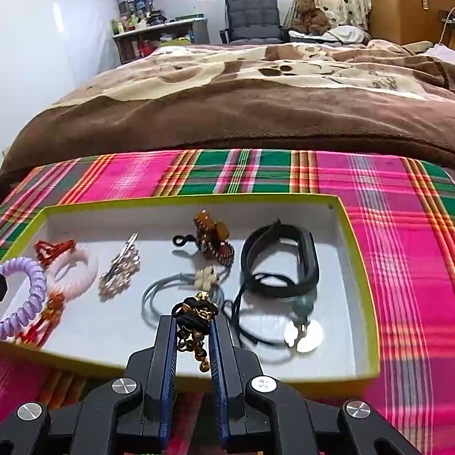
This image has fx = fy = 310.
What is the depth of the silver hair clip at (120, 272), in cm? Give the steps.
True size ~ 5.2 cm
Endpoints: (102, 300), (137, 247)
Apparent size = sqrt((137 - 102)**2 + (300 - 247)**2) = 64 px
Distance from the camera = focal length * true size / apparent size = 310 * 5.2 / 64 = 25.2 cm
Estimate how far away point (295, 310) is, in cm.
18.1
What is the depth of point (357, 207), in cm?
25.8
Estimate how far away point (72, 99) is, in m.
0.851
